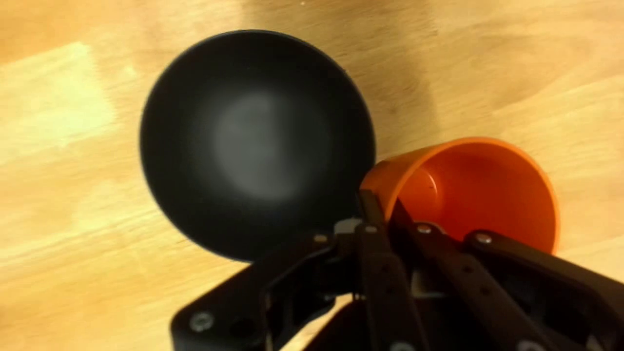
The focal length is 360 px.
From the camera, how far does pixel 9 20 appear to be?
30.4 cm

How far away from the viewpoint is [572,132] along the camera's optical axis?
32.7cm

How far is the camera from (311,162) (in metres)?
0.324

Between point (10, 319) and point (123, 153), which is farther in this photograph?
point (10, 319)

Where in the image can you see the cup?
[482,189]

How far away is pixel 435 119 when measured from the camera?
0.324 meters

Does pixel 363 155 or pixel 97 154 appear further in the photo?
pixel 97 154

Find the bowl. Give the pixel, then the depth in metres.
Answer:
(259,146), 0.322 metres

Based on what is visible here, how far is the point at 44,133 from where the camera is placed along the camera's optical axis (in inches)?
12.77

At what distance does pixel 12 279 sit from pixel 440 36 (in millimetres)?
467

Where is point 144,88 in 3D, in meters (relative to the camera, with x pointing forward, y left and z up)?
(0.316, 0.150, 0.078)

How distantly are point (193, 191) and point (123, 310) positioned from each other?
0.168 metres

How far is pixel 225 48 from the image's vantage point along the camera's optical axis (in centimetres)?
25.3

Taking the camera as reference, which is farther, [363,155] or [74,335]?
[74,335]

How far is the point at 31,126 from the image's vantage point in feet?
1.060

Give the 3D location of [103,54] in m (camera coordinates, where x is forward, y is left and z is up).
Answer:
(0.310, 0.182, 0.106)

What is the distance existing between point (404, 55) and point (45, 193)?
0.353 metres

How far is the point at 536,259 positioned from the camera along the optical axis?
0.357ft
